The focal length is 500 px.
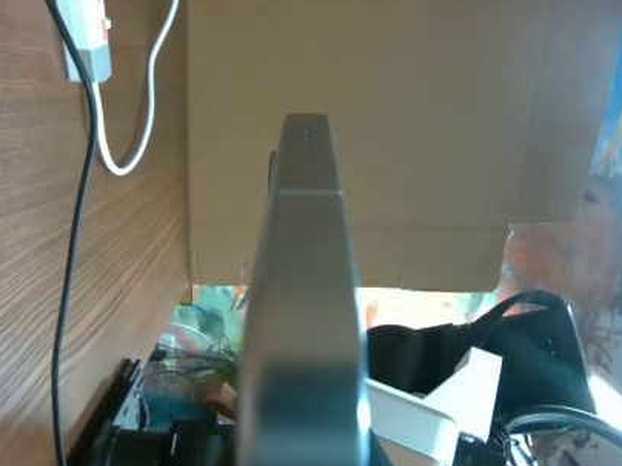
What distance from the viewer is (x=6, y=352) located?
0.372 metres

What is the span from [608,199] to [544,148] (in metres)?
2.021

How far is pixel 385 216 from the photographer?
38.96 inches

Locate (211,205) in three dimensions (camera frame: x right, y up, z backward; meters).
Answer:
(-0.192, 0.053, -0.964)

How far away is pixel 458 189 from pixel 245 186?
0.413m

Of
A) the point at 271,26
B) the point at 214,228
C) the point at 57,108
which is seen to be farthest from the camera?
the point at 214,228

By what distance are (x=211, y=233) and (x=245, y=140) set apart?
195 millimetres

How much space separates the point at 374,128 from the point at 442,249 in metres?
0.295

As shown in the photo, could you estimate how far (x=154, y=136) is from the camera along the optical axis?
2.342 ft

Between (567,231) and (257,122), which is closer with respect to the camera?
(257,122)

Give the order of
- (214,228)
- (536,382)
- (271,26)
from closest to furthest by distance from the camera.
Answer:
(536,382), (271,26), (214,228)

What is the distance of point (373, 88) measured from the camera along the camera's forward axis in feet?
2.934

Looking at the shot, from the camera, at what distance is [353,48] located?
86.6 centimetres

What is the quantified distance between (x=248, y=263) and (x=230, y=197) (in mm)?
141

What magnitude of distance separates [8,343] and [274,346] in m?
0.395

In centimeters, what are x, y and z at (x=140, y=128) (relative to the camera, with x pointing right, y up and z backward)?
(-22.6, 13.9, -66.3)

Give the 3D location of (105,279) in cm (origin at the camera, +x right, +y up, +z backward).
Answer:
(-23.5, -5.3, -56.6)

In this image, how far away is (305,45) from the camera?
86.2cm

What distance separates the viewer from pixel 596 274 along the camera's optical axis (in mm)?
2741

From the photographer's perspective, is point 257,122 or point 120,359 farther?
point 257,122

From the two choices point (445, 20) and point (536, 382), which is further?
point (445, 20)

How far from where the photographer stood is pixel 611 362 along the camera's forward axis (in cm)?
287.3

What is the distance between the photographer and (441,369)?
0.257 metres
